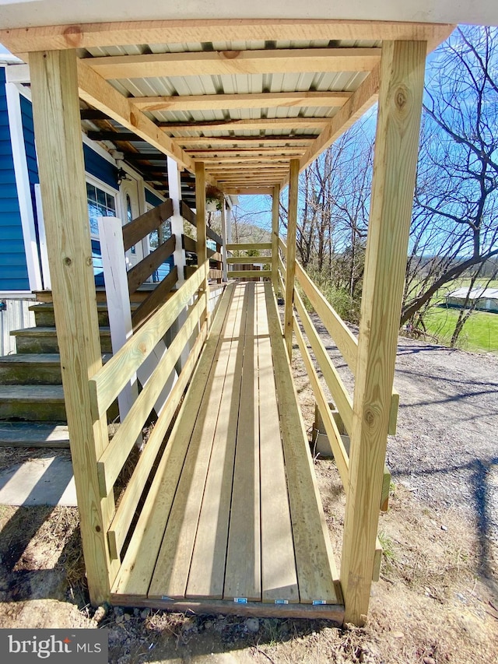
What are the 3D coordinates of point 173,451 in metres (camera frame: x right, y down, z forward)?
(-0.52, 0.82, 2.15)

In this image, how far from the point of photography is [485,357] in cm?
574

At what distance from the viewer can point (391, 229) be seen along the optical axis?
1044 millimetres

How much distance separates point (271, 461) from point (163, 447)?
1.18 m

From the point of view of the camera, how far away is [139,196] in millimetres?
6191

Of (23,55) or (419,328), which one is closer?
(23,55)

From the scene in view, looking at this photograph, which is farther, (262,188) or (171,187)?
(262,188)

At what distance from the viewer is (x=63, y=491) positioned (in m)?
2.00

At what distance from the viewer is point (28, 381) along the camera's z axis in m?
2.82

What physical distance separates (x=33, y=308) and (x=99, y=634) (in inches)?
113

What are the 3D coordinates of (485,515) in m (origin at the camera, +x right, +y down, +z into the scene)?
(1.63, 1.26, 2.15)

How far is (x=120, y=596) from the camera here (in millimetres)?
1340

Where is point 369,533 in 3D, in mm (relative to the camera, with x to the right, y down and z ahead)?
(489, 814, 1261)

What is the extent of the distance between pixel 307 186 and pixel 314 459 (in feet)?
38.0

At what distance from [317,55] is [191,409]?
236 centimetres

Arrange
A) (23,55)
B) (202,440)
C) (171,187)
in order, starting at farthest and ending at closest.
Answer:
(171,187)
(202,440)
(23,55)

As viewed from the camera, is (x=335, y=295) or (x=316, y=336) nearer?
(x=316, y=336)

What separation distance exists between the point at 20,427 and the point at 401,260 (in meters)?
3.02

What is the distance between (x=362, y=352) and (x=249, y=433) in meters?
1.42

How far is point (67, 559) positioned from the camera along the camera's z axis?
5.22ft

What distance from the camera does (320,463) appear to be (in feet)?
8.70

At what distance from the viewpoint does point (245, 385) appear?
9.90 ft

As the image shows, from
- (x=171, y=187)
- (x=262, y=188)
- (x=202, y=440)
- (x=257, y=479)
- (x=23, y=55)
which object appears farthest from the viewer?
(x=262, y=188)
